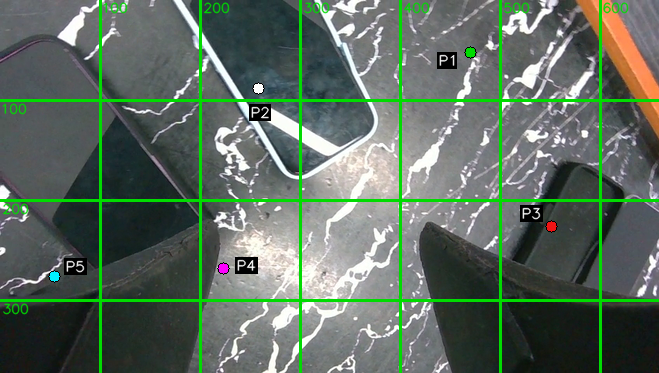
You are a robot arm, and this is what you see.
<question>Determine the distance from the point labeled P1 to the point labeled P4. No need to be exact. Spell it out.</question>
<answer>Nine inches</answer>
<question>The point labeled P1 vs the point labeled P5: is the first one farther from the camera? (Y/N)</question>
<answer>Y</answer>
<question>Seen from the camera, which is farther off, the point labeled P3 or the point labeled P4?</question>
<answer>The point labeled P3</answer>
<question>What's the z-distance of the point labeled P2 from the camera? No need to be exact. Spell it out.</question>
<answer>Eight inches</answer>
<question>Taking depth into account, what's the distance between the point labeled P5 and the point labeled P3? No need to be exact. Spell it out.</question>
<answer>Fifteen inches</answer>
